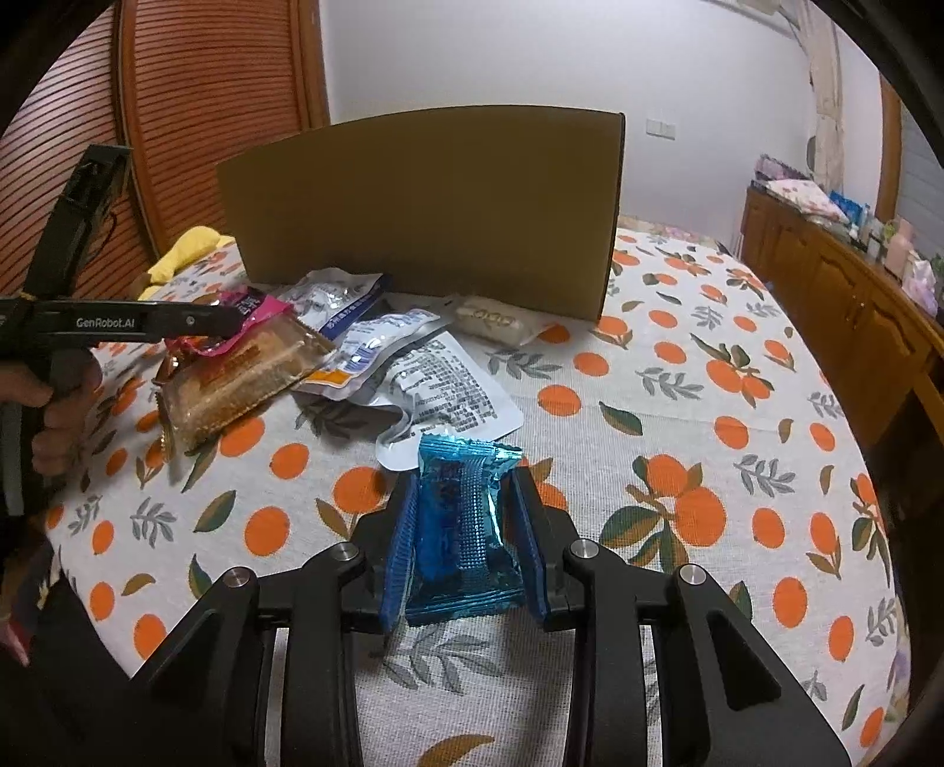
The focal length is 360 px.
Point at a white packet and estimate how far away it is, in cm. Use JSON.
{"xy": [487, 318], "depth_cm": 18.7}
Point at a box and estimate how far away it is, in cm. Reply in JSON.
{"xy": [500, 203], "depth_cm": 17.2}
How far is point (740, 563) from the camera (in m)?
0.092
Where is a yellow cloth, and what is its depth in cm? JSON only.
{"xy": [198, 241], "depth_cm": 54.5}
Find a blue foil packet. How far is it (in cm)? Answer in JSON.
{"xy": [464, 571], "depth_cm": 9.3}
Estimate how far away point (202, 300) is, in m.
0.272
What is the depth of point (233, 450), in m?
0.144
